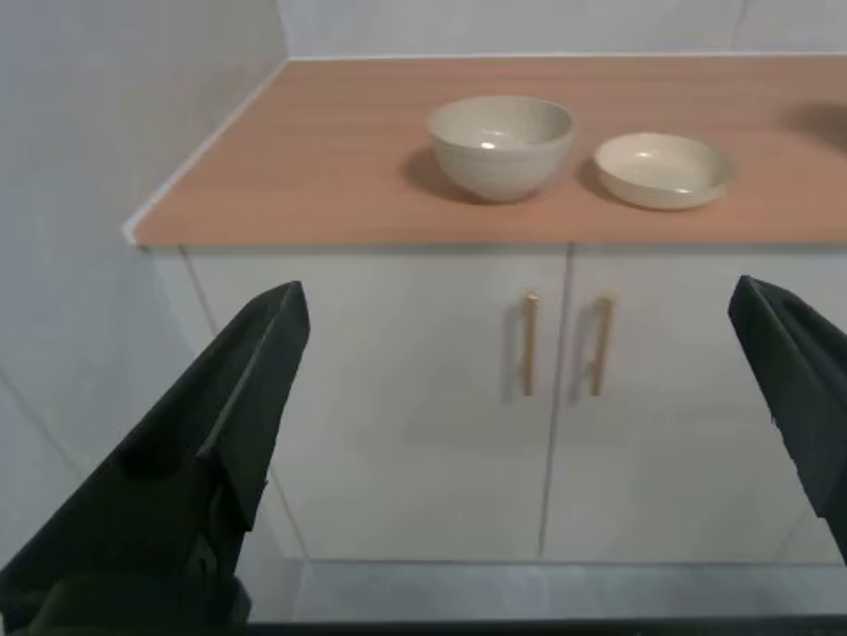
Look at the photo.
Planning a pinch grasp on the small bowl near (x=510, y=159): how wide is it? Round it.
About 0.12 m
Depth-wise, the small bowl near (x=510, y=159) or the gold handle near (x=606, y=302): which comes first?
The small bowl
